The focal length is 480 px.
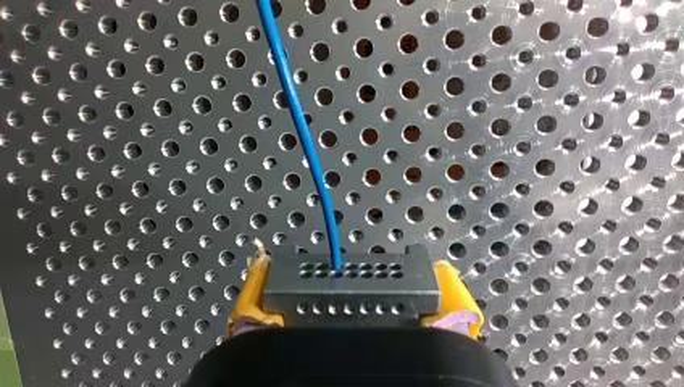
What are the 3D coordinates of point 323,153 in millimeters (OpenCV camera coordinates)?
(-10, -26, 237)

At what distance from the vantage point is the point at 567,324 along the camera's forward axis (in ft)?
0.817

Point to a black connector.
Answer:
(350, 279)

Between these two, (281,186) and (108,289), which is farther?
(108,289)

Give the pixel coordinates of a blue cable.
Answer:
[302,128]

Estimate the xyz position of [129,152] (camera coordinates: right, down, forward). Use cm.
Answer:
(-11.0, -2.8, 25.0)

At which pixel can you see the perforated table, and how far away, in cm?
(523,162), 22.8 cm

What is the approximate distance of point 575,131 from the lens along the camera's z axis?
0.727 ft

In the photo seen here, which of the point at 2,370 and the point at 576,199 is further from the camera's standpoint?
the point at 2,370

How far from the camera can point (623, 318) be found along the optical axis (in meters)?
0.249

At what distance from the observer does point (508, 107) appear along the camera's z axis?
0.221m

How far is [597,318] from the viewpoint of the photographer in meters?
0.246

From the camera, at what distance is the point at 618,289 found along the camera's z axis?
0.242 m

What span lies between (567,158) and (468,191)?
4.6cm

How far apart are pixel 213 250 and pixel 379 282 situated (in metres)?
0.167

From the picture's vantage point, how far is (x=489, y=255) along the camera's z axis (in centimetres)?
24.3

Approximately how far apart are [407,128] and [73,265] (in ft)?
0.647

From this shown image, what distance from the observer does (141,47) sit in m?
0.232

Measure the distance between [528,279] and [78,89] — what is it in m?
0.243

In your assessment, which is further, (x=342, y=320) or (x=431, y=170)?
(x=431, y=170)
